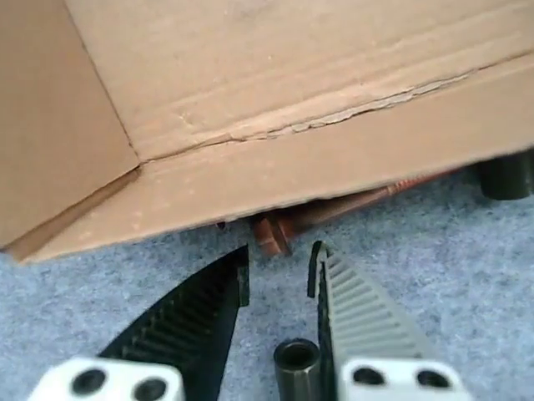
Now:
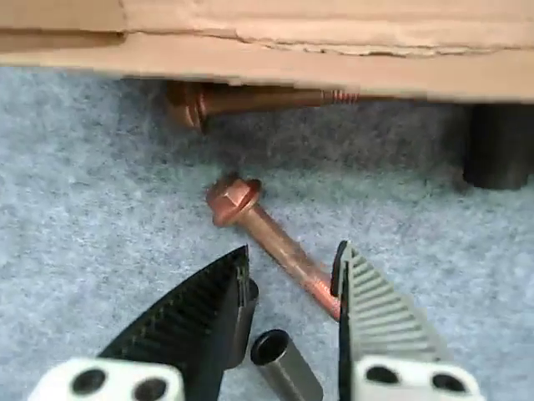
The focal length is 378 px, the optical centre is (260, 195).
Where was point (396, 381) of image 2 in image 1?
on the gripper
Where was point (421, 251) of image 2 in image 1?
[467, 271]
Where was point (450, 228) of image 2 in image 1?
[488, 242]
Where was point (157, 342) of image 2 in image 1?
on the gripper
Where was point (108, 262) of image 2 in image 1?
hidden
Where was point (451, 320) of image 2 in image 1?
[525, 328]
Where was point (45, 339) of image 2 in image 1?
out of view
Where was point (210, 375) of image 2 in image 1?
on the gripper
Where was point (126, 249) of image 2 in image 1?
hidden
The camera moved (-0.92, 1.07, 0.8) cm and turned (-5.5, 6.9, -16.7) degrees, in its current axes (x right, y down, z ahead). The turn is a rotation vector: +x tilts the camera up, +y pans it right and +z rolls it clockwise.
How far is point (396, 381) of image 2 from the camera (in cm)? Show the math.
Same point in image 1: it moves with the camera, so can't triangulate
Estimated depth ≈ 7.3 cm
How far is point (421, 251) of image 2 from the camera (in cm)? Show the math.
Same point in image 1: (467, 271)
Lens distortion: small
Without the rotation = (467, 271) rotated by (5.5, -6.9, 16.7) degrees = (386, 277)
Disparity in x = 386 - 421 = -35 px
Pixels from centre = 386 - 260 = 126 px
Depth = (focal length * move right - pixels from centre * move ahead) / disparity = (378 * (-0.92) - 126 * 0.8) / (-35) = (-347.76 - 100.8) / (-35) = -448.56 / (-35) = 12.8 cm
